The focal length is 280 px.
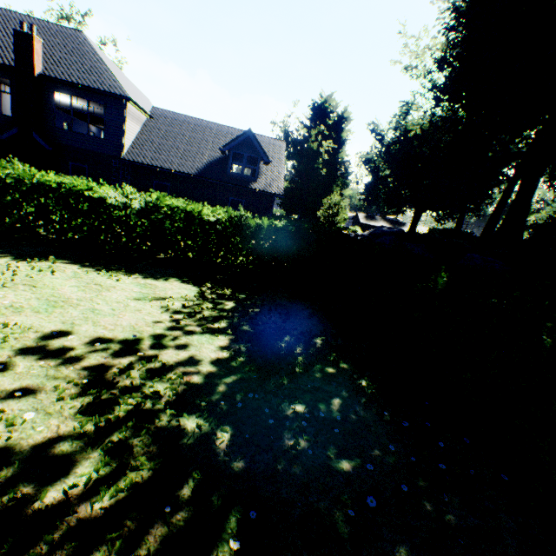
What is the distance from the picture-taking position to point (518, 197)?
30.9 meters

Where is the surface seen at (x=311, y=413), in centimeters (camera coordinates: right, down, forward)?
(52, 211, 434)

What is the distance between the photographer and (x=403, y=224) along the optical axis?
7038 centimetres

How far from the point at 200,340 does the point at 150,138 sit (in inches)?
740

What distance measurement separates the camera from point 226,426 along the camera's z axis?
3758 mm

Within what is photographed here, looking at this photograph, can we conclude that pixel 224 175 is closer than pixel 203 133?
Yes

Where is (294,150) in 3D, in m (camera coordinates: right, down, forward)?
(2.89, -21.67, 47.34)

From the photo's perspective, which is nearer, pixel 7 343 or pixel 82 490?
pixel 82 490

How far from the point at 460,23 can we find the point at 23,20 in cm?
3262

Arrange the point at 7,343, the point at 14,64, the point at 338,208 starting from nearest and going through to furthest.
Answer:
the point at 7,343
the point at 14,64
the point at 338,208

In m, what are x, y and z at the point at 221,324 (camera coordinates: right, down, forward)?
(-1.35, 1.10, 6.60)

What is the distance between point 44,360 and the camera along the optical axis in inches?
169

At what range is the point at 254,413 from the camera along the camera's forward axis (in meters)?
4.05

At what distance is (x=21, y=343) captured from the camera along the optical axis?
15.0ft

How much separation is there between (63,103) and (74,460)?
2887 cm

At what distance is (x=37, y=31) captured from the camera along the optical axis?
1819 centimetres

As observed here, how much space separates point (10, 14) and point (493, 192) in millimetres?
66363

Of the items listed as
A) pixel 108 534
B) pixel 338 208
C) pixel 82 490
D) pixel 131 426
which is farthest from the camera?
pixel 338 208

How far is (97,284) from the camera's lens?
7.28 meters

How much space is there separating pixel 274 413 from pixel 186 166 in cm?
1823

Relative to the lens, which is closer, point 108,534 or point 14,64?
point 108,534

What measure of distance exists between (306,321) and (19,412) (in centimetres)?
598

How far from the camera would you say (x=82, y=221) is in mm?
9523
